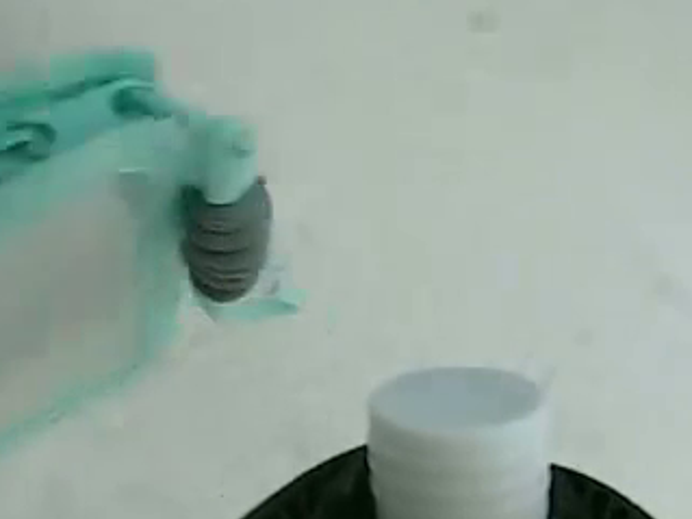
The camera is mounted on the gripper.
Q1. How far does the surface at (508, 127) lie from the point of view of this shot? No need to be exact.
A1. roughly 388 mm

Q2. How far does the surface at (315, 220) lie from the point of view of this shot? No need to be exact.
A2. roughly 368 mm

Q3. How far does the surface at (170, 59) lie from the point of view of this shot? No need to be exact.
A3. roughly 379 mm

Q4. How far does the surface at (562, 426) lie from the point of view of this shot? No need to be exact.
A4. roughly 355 mm

